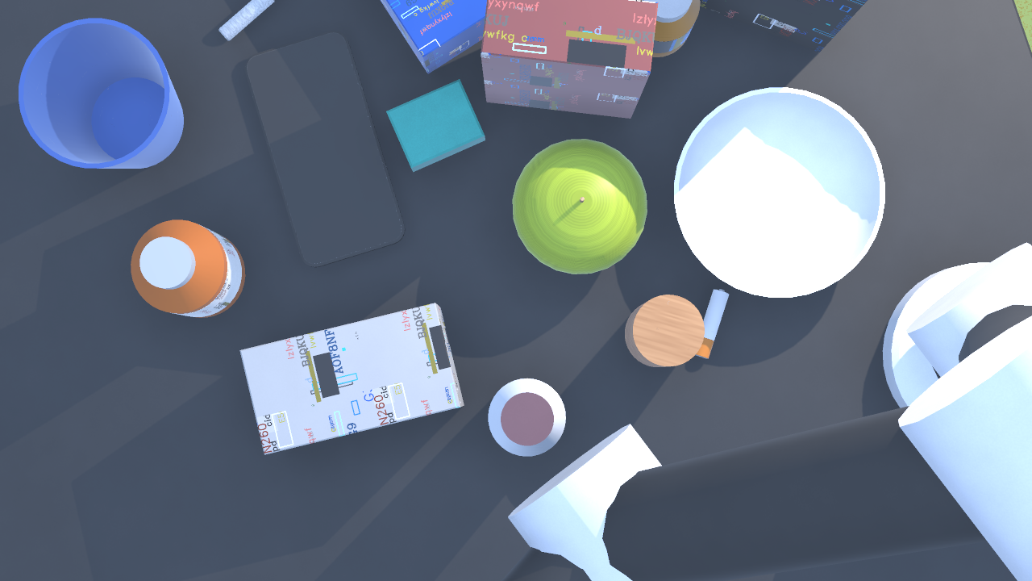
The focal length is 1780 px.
what is distance of the cup near (100, 97) to the camera
Report lengths in cm.
Answer: 115.1 centimetres.
So how far is the box near (568, 54) from the bowl near (779, 192)? Report lengths in cm.
Answer: 22.8 centimetres.
What's the camera's distance to the bowl near (779, 192)? Report lengths in cm.
Answer: 114.7 centimetres.
The box near (568, 54) and the point at (426, 89): which one is nearer to the camera?
Answer: The box near (568, 54).
